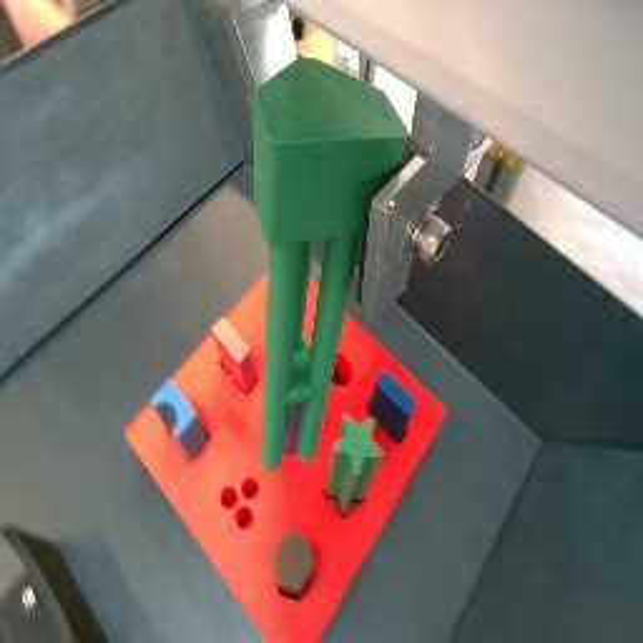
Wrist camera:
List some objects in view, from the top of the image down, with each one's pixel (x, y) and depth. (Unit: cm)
pink block: [234, 355], 36.2 cm
dark blue block: [390, 403], 35.4 cm
dark blue block: [174, 408], 34.9 cm
green star block: [357, 455], 27.8 cm
red board: [237, 508], 35.8 cm
brown hexagonal block: [295, 561], 29.6 cm

